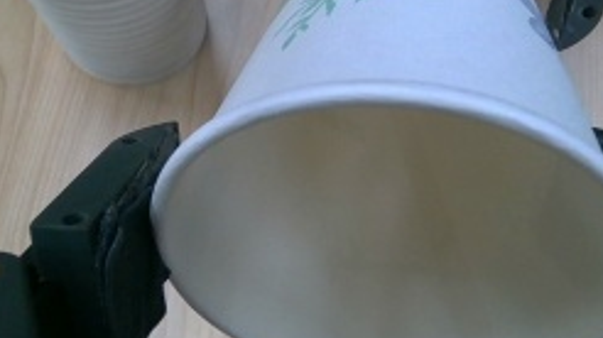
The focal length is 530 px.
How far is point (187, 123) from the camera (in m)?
0.255
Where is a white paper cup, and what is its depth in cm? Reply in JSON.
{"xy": [405, 226], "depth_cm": 10.6}
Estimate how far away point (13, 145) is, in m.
0.243
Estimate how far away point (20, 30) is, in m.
0.262
